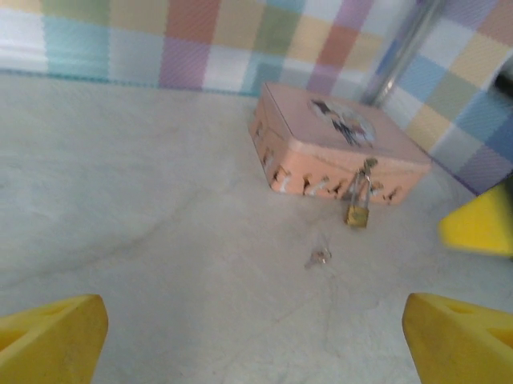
Direction to move the gripper sideways, toward the pink tin at (314, 139): right.
The sideways direction that takes the gripper away from the padlock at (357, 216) is left.
In image terms, the vertical direction the pink tin at (314, 139) must move to reach the padlock is down.
